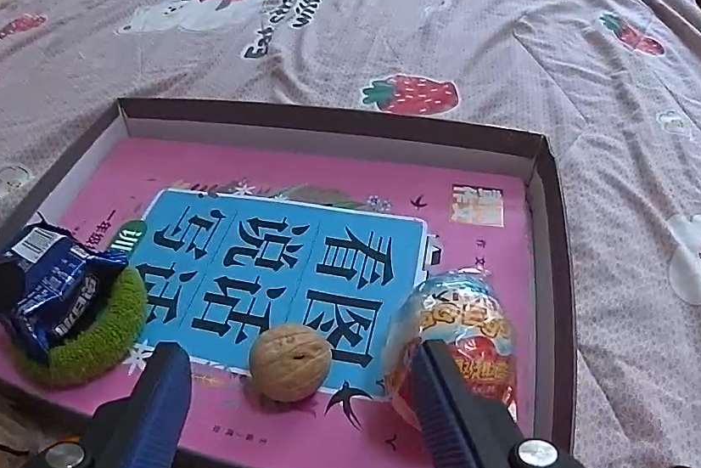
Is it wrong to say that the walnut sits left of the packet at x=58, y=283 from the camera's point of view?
yes
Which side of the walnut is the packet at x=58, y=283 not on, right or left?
right
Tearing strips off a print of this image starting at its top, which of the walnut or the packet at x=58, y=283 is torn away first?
the packet
